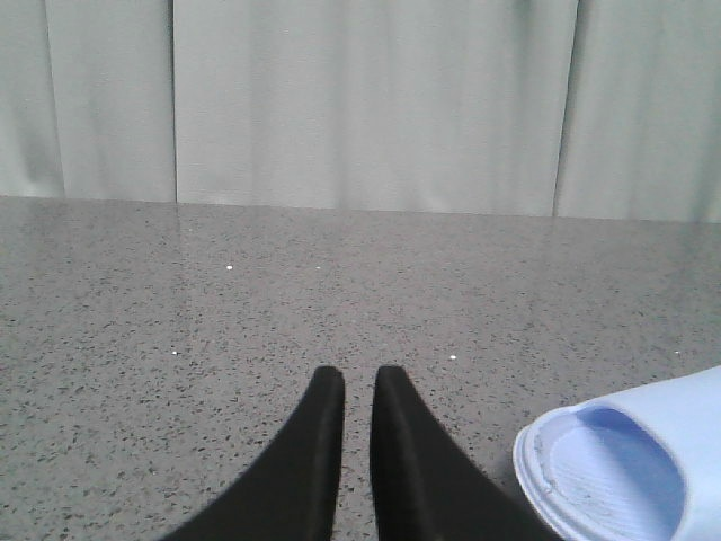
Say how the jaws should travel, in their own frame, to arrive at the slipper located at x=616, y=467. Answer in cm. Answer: right 10.6, down 9.3, forward 8.5
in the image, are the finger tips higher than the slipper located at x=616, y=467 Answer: yes
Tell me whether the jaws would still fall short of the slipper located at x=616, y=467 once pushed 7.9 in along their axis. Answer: no
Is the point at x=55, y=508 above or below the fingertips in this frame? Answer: below
